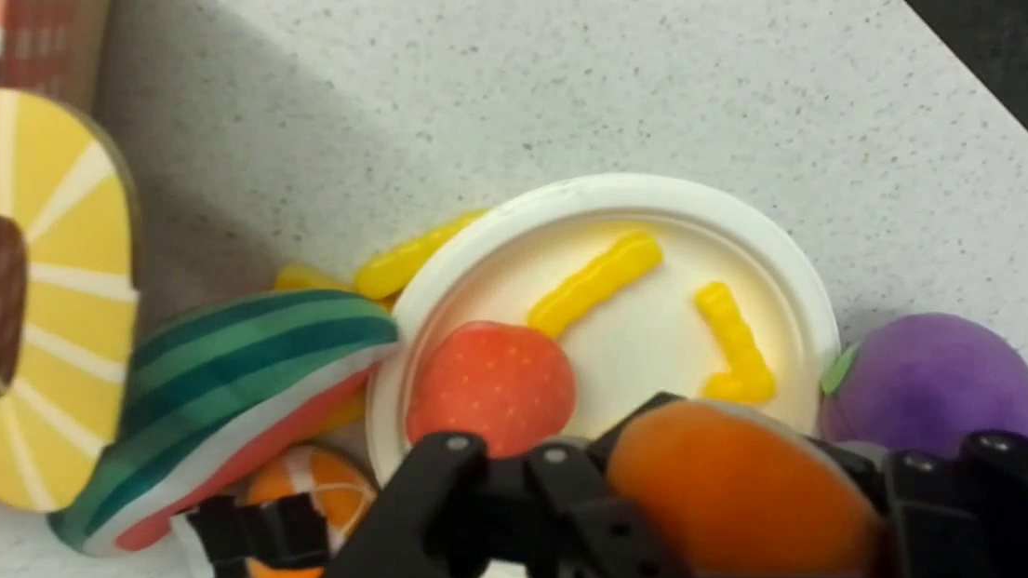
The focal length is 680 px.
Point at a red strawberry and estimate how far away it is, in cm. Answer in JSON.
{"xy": [496, 392], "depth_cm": 21.1}
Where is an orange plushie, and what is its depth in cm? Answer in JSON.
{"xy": [739, 492], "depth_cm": 11.3}
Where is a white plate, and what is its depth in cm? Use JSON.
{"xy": [654, 343], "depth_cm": 25.8}
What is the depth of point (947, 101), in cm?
24.3
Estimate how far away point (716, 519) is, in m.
0.11
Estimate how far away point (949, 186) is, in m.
0.26
